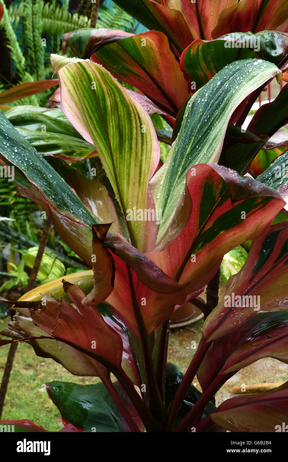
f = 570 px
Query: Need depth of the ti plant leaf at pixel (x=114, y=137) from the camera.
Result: Roughly 805 millimetres.
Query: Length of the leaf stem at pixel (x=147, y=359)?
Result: Best guess, 241 millimetres.
